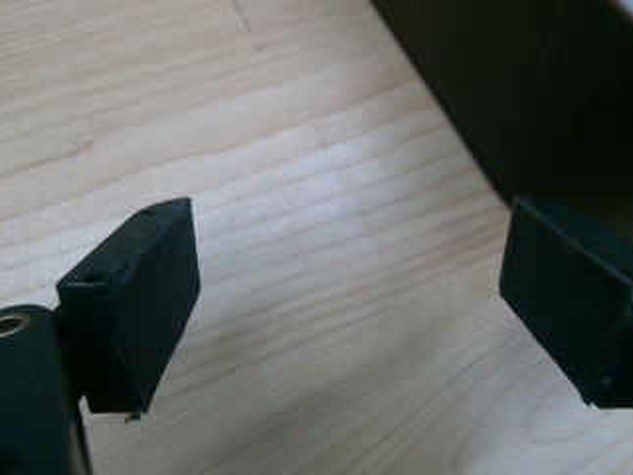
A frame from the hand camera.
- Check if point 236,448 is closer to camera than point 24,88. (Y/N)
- Y
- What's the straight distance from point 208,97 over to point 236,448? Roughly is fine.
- 109 millimetres
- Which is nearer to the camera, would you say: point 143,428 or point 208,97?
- Point 143,428
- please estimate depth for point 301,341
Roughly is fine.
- 116 millimetres
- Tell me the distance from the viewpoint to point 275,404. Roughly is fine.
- 109 millimetres
